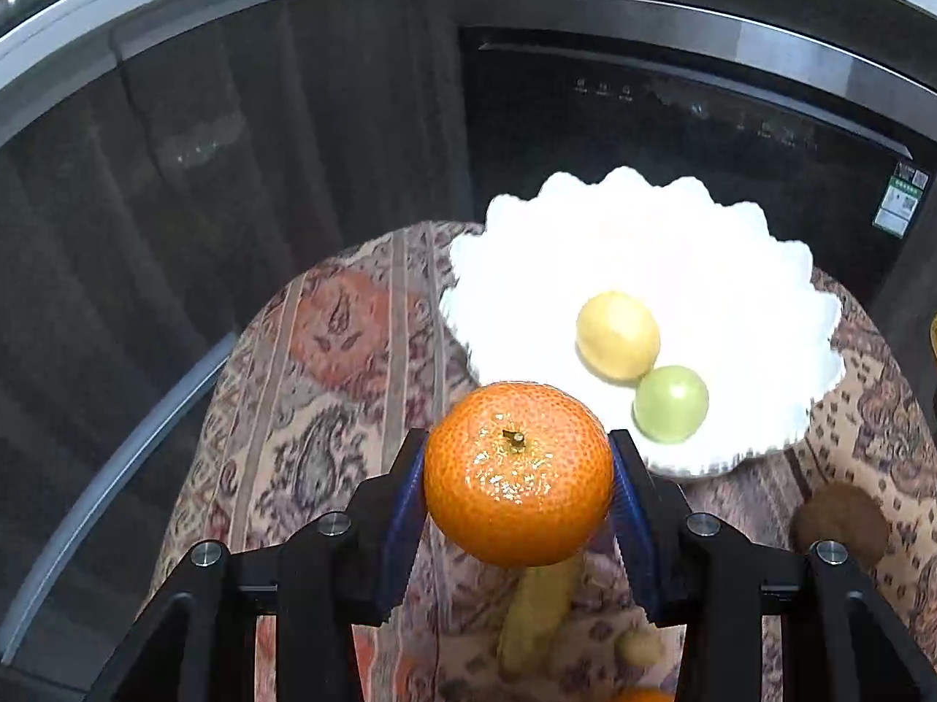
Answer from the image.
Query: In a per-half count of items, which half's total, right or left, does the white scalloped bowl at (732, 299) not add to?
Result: left
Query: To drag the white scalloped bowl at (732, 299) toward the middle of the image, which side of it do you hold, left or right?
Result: left
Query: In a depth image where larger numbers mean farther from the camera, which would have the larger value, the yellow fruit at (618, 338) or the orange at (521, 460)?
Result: the yellow fruit
